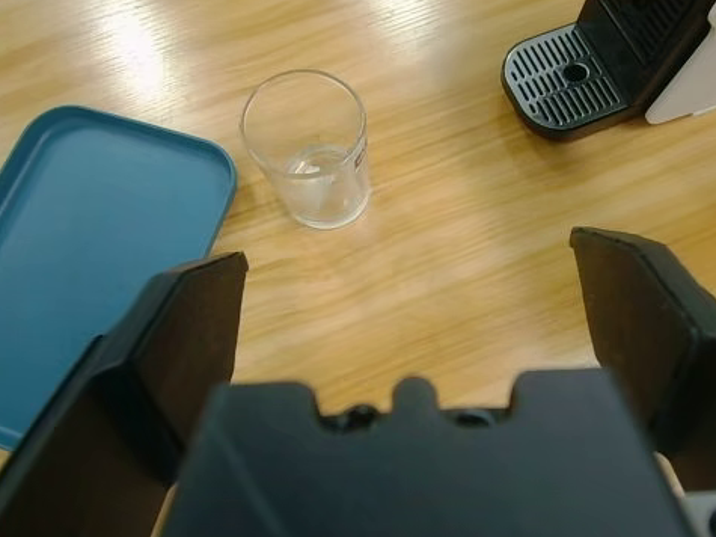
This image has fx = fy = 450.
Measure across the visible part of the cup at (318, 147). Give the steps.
Real size ≈ 10.2 cm
Edge pixels: (272, 78), (362, 212)
Apparent size = √((362 − 272)² + (212 − 78)²) = 161 px
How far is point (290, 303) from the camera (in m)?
0.32
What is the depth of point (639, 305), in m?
0.09
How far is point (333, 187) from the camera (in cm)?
27.5
